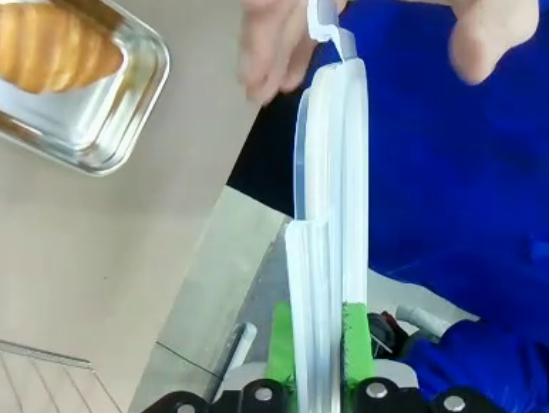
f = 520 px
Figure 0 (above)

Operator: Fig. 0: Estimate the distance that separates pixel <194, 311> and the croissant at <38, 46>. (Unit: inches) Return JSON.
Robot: {"estimate_in": 60.3}
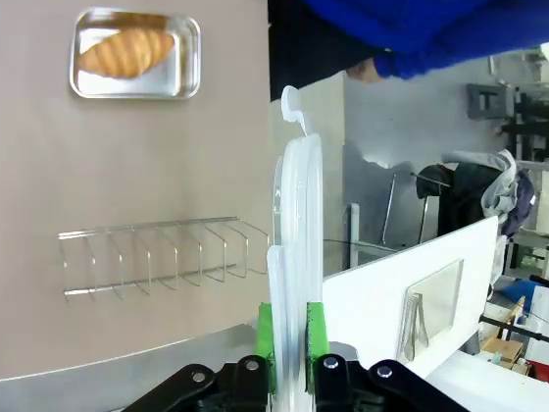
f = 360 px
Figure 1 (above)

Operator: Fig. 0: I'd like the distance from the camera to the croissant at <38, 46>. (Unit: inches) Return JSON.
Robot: {"estimate_in": 13.6}
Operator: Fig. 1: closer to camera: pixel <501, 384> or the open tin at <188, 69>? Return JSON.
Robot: {"estimate": "open tin at <188, 69>"}
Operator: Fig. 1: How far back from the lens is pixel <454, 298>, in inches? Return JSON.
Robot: {"estimate_in": 48.3}
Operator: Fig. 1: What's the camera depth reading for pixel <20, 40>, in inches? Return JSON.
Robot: {"estimate_in": 14.6}
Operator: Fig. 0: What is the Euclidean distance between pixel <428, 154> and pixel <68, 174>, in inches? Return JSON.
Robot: {"estimate_in": 13.1}
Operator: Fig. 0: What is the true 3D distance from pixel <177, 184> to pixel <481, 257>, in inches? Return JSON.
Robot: {"estimate_in": 12.1}
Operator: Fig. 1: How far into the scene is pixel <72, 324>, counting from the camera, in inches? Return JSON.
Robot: {"estimate_in": 18.3}
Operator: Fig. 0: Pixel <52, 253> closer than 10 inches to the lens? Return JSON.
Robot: {"estimate": false}
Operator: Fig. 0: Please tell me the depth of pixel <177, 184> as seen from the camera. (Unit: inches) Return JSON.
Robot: {"estimate_in": 20.6}
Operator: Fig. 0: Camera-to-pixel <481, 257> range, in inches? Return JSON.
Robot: {"estimate_in": 17.4}
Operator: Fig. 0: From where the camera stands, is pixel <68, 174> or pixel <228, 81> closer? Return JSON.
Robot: {"estimate": "pixel <68, 174>"}
